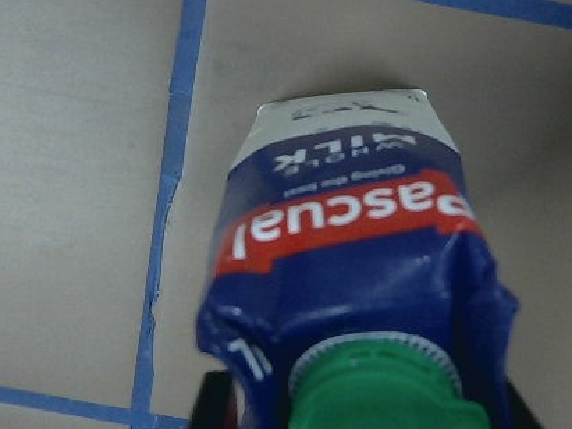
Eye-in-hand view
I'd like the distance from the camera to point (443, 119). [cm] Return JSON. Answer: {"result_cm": 28.4}
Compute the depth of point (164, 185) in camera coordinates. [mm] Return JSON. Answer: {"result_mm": 305}
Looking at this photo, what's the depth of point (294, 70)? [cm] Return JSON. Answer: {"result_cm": 28.0}
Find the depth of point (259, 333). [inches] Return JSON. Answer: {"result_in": 4.6}
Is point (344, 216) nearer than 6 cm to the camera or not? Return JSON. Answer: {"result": false}
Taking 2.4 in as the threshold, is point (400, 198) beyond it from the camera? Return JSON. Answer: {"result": true}
